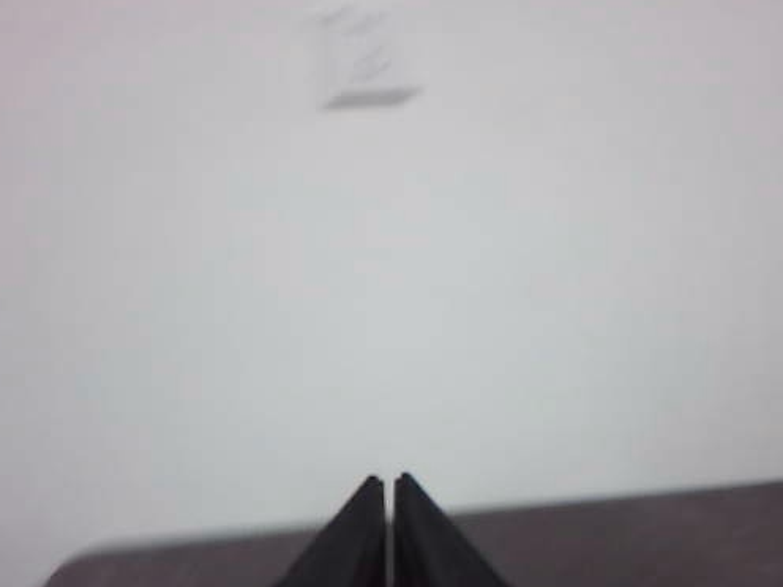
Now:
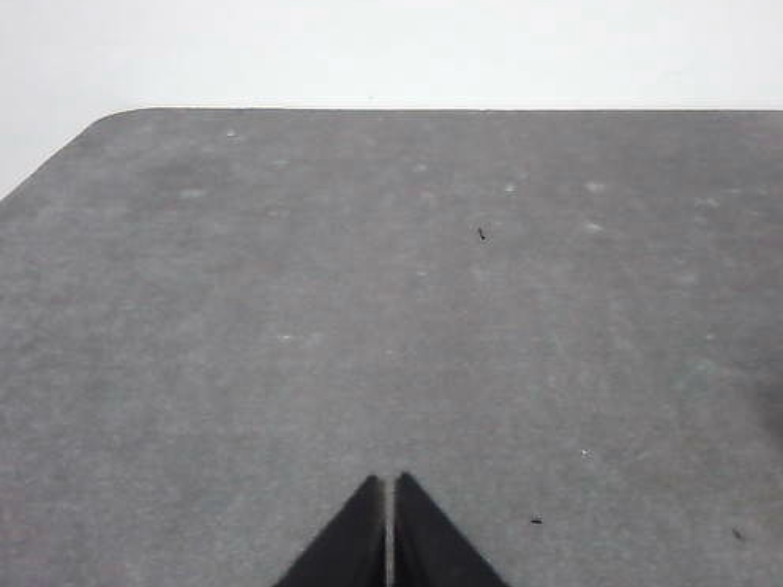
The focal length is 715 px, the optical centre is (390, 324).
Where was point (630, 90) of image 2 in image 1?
[523, 493]
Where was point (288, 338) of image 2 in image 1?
out of view
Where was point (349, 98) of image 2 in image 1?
[283, 525]
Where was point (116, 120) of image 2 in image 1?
[69, 574]
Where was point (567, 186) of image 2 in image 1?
out of view
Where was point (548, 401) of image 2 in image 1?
out of view
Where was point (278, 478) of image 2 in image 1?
out of view
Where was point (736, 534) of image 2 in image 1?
out of view
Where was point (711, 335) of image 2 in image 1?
out of view
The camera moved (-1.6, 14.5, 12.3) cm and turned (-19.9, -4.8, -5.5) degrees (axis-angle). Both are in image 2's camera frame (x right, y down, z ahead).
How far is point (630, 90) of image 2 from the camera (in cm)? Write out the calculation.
In image 1: (523, 493)
Lens distortion: small
Corrected for the turn = (523, 493) rotated by (19.9, 4.8, 5.5) degrees = (578, 257)
Shift in y = 257 − 90 = 167 px
Pixels from centre = 257 − 324 = -67 px
Depth = (focal length × move down − pixels from centre × move ahead) ÷ shift = (715 × 14.5 − (-67) × 12.3) ÷ 167 = (10367.5 − (-824.1)) ÷ 167 = 11191.6 ÷ 167 = 67.0 cm
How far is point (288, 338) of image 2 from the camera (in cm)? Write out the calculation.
In image 1: out of view, so can't triangulate
Depth by eye ≈ 36.8 cm
